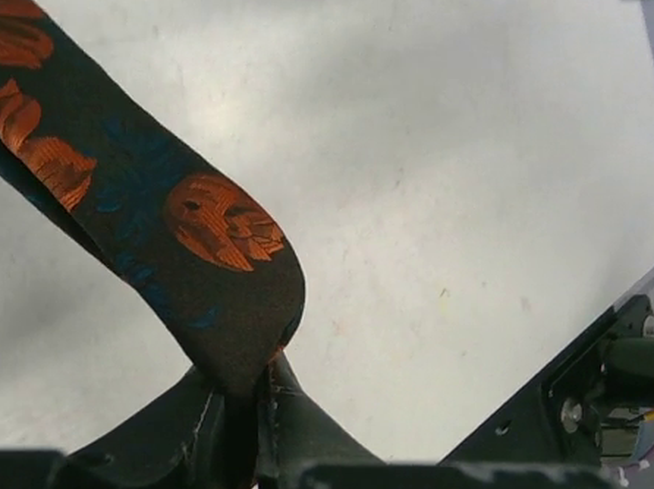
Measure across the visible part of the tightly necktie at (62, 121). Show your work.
Physical size ~ 3.2 cm
Edge pixels: (8, 180), (106, 75)
Apparent size = sqrt((106 - 8)**2 + (180 - 75)**2) = 144 px
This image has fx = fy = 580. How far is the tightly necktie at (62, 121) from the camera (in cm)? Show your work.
Depth = focal length * physical size / apparent size = 580 * 3.2 / 144 = 12.9 cm
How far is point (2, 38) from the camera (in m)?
0.122
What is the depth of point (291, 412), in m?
0.094
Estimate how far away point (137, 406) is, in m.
0.281
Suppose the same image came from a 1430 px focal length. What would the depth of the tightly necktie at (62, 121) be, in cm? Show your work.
Depth = focal length * physical size / apparent size = 1430 * 3.2 / 144 = 31.8 cm
